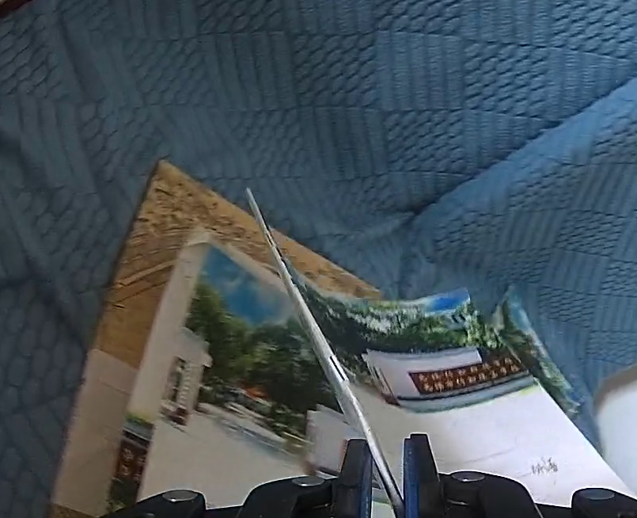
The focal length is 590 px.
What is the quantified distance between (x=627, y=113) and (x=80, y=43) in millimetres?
383

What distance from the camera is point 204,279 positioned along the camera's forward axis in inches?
11.22

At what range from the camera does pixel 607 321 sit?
1.942 ft

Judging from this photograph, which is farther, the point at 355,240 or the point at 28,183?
the point at 355,240

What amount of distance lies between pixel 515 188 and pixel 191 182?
0.250 metres

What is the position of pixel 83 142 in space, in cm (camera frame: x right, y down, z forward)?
(-13.6, -6.8, 31.6)

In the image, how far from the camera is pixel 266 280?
1.034ft

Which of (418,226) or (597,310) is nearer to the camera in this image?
(418,226)

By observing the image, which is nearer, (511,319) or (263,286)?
(263,286)

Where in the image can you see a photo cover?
(441,357)

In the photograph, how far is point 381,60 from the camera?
424 millimetres

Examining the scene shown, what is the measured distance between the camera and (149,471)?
0.220 metres

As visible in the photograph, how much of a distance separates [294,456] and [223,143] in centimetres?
21.9

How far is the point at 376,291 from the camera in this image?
0.430 metres

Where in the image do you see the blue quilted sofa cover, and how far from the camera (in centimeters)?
(394, 48), 41.8 centimeters

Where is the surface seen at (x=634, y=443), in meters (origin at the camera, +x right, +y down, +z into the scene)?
(0.421, 0.244, 0.682)

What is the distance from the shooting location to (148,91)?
369 mm

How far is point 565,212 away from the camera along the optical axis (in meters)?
0.479

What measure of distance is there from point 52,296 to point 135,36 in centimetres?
20.5
